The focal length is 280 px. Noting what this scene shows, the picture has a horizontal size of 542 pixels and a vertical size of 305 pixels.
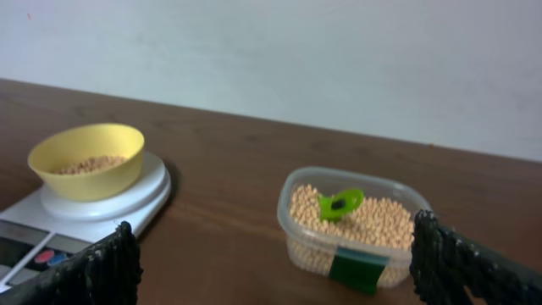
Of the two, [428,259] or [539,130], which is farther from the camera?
[539,130]

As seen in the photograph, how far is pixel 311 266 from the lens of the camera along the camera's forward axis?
0.28 metres

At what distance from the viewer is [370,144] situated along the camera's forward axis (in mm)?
561

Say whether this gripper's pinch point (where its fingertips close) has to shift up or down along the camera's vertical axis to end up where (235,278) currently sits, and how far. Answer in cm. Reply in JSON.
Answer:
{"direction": "down", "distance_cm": 9.6}

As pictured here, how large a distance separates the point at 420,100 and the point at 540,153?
10.60 inches

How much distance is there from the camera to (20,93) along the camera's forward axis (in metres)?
0.67

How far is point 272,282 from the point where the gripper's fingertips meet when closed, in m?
0.21

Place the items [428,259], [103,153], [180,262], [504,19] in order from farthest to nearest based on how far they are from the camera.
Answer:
[504,19] > [103,153] > [180,262] > [428,259]

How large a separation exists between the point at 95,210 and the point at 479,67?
2.155 feet

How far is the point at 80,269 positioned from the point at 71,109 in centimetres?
68.1

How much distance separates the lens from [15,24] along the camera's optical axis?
25.27 inches

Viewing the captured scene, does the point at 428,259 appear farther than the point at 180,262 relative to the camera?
No

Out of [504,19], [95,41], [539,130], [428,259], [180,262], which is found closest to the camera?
[428,259]

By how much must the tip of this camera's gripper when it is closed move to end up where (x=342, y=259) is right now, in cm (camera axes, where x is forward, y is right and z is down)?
(16.1, 6.9, 6.7)

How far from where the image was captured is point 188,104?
657 millimetres

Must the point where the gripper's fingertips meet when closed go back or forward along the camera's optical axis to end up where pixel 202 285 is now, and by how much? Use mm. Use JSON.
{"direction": "forward", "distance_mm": 178}

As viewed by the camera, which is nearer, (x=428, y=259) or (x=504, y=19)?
(x=428, y=259)

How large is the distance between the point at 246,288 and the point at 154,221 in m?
0.15

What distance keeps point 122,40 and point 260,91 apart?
330 mm

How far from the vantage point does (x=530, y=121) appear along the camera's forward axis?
53.2 centimetres

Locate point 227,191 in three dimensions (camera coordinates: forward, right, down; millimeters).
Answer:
(403, -60, 59)

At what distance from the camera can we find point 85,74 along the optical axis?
673 mm

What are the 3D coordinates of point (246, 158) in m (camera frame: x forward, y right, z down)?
(0.481, -0.038, 0.014)

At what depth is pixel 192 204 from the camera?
14.68 inches

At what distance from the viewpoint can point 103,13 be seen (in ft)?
1.94

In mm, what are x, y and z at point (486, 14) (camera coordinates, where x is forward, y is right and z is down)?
(468, 375, -234)

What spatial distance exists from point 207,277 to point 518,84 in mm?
628
